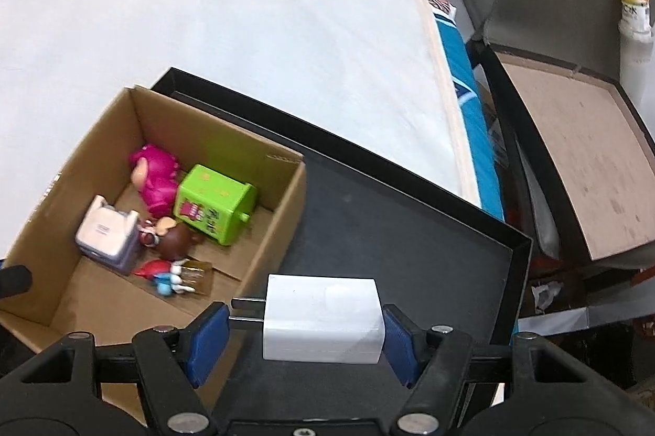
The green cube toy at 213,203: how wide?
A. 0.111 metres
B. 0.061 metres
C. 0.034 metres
B.
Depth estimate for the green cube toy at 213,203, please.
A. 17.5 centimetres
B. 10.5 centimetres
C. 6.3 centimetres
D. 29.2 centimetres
D.
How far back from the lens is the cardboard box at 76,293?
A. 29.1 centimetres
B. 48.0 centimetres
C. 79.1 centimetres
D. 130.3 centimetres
A.
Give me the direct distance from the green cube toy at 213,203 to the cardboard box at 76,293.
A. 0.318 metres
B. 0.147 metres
B.
